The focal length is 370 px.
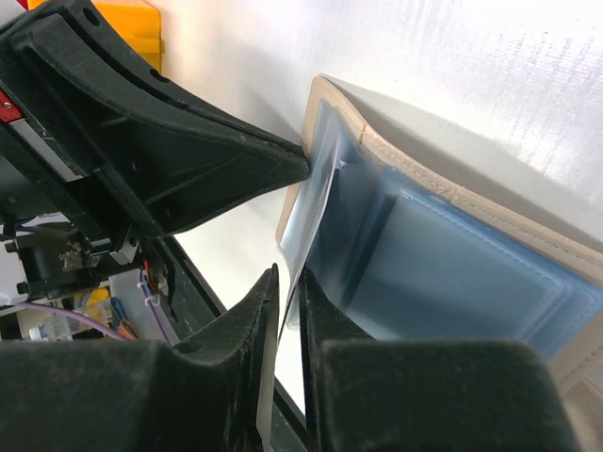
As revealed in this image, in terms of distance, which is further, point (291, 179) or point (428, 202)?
point (291, 179)

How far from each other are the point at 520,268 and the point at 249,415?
0.084 m

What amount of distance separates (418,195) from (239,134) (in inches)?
3.47

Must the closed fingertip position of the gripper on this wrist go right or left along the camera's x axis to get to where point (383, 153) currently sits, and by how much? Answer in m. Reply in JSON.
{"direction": "right", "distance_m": 0.037}

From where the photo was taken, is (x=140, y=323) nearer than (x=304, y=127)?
No

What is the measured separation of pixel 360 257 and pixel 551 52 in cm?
9.3

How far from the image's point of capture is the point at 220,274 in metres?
0.332

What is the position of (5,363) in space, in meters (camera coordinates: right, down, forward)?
(-0.027, 0.012, 0.033)

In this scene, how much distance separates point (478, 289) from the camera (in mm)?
115

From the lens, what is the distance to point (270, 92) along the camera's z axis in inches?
8.35

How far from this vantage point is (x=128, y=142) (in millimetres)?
158

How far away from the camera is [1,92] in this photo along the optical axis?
4.92 inches

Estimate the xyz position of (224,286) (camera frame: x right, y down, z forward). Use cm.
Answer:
(-7.1, 5.3, 33.3)

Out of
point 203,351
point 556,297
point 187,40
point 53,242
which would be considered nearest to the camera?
point 203,351

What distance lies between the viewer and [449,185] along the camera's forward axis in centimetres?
12.4

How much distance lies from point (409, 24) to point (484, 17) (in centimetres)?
2.9

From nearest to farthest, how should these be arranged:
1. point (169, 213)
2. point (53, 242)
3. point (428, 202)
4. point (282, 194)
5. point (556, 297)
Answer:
point (556, 297) → point (428, 202) → point (169, 213) → point (282, 194) → point (53, 242)

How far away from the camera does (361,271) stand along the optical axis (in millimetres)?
155

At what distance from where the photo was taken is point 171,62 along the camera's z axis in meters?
0.312

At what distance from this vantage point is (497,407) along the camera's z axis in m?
0.030

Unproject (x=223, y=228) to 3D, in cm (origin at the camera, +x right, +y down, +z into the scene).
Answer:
(-6.6, 0.0, 30.6)

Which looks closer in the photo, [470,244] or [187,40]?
[470,244]

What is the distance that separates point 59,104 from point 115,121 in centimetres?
2.0

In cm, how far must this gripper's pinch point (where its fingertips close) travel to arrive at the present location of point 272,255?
10.4

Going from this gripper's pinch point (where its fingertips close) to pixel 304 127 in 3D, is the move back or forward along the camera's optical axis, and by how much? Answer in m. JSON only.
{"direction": "forward", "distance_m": 0.042}

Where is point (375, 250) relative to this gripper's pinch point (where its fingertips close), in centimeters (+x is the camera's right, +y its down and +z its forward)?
(3.4, -1.1, -0.3)

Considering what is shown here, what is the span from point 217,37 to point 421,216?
0.197m
